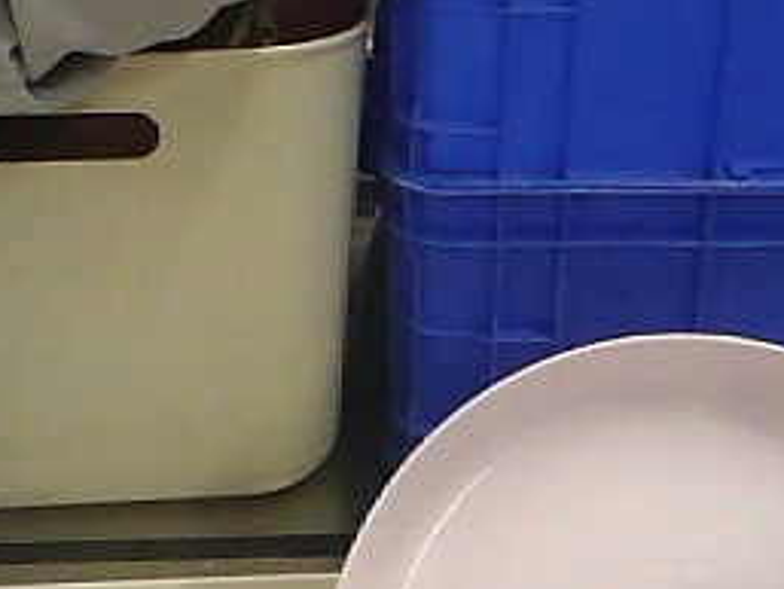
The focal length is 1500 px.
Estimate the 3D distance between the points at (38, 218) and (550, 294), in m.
0.230
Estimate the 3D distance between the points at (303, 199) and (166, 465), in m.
0.147
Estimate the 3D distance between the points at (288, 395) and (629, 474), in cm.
30.9
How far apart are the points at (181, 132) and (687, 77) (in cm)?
21.5
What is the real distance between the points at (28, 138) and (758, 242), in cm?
32.2
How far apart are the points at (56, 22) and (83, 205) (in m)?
0.137
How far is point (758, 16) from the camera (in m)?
0.629
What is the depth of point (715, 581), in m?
0.388
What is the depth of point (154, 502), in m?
0.712
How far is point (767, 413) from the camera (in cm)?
40.3
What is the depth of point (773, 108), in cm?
64.3
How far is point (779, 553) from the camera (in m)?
0.388
